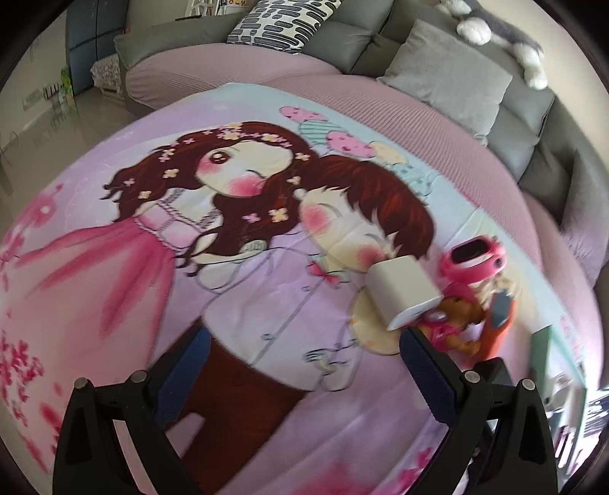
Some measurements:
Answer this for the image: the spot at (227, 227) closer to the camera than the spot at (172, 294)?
No.
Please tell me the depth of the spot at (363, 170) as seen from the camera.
Approx. 23.1 cm.
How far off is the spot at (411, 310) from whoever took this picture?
Approx. 13.8 cm.
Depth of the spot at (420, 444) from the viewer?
Approx. 11.3 cm.
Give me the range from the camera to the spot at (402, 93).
Approx. 51.9 cm.
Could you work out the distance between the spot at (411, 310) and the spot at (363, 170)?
Approx. 15.9 cm.
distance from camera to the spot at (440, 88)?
Approx. 46.5 cm.
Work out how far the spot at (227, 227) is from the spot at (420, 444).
Approx. 21.4 cm.
